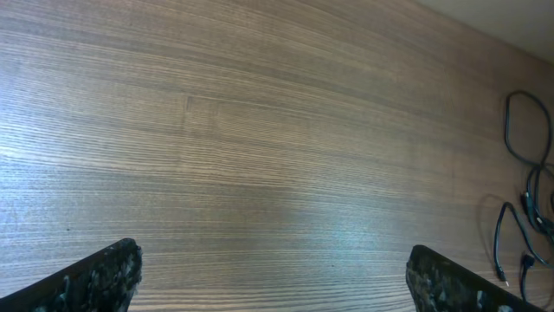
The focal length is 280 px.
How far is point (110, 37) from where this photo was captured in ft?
1.04

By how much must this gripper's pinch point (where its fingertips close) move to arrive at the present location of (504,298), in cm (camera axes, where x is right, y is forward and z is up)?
(5.1, -3.4, 0.3)

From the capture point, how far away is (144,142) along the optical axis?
31.4 centimetres

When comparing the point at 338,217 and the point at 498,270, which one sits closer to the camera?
the point at 338,217

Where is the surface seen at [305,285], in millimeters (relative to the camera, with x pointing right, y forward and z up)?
(36, 365, -168)

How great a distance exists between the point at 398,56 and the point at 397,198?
0.26 meters

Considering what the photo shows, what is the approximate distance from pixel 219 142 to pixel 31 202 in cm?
19.3

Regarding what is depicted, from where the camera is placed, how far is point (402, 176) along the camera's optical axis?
1.519ft

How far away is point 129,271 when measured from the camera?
0.289ft

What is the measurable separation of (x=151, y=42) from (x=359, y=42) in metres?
0.32

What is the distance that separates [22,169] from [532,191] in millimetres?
879

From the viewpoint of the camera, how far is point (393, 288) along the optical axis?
42.0 centimetres

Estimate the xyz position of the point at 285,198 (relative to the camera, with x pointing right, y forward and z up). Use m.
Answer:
(0.010, 0.372, -0.056)

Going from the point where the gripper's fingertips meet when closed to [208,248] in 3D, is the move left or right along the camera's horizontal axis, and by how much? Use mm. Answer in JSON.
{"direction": "left", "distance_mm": 79}

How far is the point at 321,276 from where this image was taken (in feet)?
1.23

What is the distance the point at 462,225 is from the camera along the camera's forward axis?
1.650 feet

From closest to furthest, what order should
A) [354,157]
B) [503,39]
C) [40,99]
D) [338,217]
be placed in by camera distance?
[40,99], [338,217], [354,157], [503,39]

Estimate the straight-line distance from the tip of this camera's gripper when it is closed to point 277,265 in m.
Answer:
0.28

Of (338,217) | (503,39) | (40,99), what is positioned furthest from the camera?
(503,39)

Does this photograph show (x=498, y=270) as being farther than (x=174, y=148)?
Yes

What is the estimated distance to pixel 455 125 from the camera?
21.22 inches

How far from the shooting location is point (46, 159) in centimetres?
27.6

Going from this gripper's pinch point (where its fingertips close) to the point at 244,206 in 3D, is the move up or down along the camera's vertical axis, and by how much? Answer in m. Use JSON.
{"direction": "down", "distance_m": 0.028}

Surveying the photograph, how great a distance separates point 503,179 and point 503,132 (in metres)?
0.11

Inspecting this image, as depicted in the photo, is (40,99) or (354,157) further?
(354,157)

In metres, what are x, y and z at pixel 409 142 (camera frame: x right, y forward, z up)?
(0.228, 0.482, 0.024)

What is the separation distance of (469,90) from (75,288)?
0.70 meters
